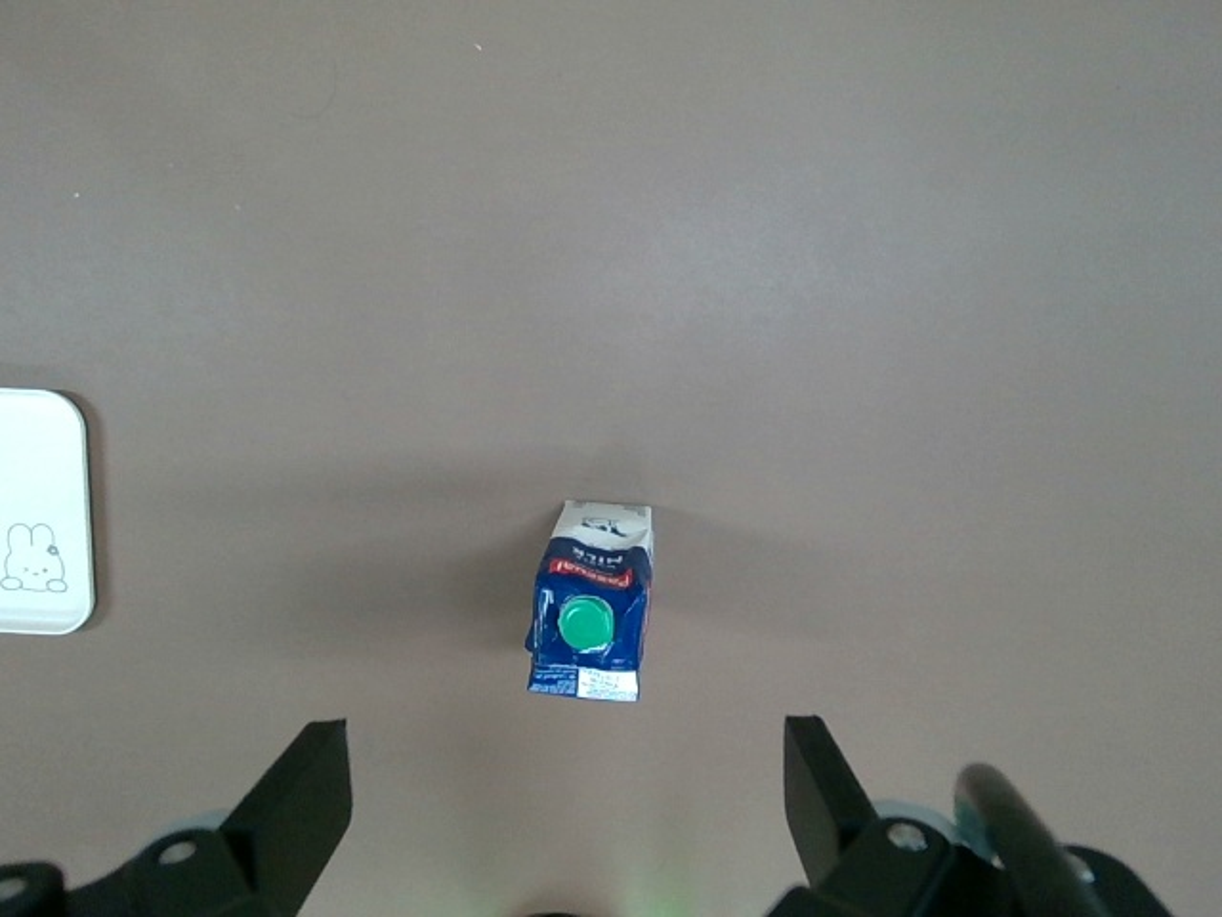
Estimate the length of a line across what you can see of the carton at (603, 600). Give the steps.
True span ≈ 7.0 cm
Edges: (535, 593), (647, 606)
Span in the image = √((647 − 535)² + (606 − 593)²) = 113 px
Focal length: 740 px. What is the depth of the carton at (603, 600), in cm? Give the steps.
Depth = focal length × true span / span in the image = 740 × 7.0 / 113 = 45.8 cm
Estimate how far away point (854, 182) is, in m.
0.59
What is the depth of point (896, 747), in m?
0.67
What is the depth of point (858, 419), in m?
0.62
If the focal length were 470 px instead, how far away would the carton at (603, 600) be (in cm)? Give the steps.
Depth = focal length × true span / span in the image = 470 × 7.0 / 113 = 29.1 cm
